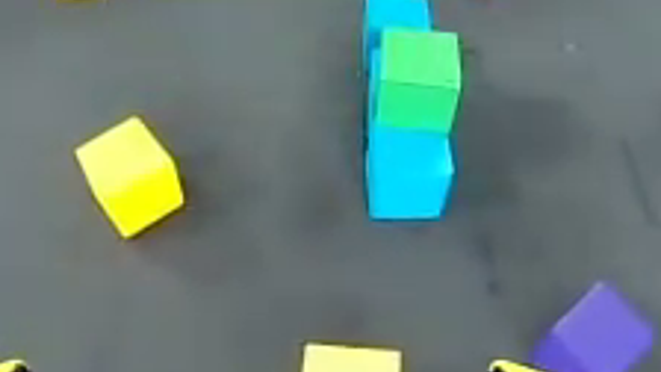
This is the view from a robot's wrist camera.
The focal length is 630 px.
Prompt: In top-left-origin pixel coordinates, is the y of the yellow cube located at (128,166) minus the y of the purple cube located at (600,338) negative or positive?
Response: Negative

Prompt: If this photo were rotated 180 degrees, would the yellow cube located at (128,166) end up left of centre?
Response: No

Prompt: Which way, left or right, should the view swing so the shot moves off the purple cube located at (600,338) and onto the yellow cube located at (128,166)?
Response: Left

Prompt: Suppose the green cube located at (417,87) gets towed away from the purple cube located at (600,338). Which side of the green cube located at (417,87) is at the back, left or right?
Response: Right

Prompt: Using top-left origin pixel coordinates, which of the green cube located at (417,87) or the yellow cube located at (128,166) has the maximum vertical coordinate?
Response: The yellow cube

